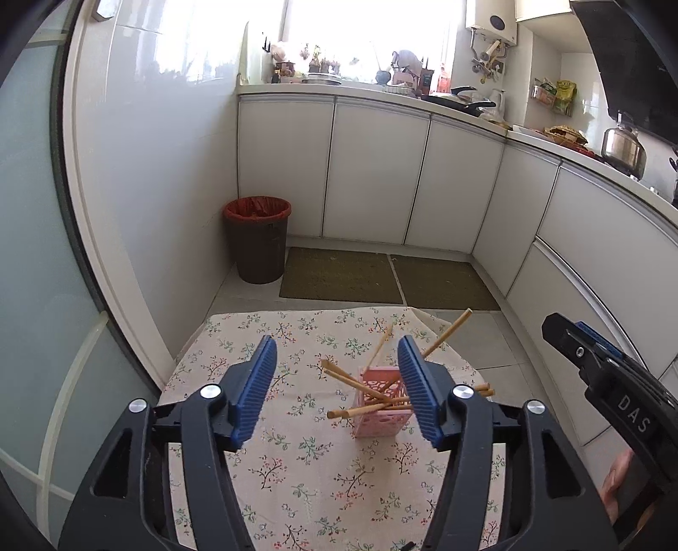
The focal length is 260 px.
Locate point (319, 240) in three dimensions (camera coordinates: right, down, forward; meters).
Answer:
(-0.095, -0.178, 1.252)

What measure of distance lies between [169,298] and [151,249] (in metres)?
0.161

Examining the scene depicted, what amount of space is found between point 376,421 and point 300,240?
103.5 centimetres

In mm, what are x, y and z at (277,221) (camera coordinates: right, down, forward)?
(-217, -199, 895)

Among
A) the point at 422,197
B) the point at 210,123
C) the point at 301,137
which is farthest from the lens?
the point at 422,197

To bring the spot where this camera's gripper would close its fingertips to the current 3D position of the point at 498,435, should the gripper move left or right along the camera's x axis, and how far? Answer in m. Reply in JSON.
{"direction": "right", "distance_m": 0.054}

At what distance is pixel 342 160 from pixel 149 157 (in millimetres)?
766

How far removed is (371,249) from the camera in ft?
4.271

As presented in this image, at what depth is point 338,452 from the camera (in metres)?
0.328

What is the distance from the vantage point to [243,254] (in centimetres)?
95.9

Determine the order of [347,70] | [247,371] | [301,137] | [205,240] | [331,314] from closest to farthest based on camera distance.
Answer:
1. [247,371]
2. [331,314]
3. [205,240]
4. [301,137]
5. [347,70]

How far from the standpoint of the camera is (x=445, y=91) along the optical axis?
4.035 feet

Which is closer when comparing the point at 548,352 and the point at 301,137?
the point at 548,352

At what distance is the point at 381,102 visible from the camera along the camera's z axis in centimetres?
86.3

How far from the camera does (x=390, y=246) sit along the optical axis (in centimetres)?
129.5

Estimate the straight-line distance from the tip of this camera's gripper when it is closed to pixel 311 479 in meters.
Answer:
0.298

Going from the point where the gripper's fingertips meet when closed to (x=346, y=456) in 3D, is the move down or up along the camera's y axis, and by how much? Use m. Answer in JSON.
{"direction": "down", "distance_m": 0.232}

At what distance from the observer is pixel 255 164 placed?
3.301ft

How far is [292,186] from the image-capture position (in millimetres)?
1074

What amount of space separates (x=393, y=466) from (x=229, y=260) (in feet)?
3.328

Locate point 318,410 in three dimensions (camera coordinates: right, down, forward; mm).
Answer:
(-33, 215, 386)

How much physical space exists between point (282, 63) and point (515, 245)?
156.1 centimetres

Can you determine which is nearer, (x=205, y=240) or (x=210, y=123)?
(x=210, y=123)

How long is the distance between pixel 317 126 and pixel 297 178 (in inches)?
9.57

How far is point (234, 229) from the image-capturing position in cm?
88.8

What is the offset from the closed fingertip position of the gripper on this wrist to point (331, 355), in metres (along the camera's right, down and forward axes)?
(-0.014, 0.112, 0.344)
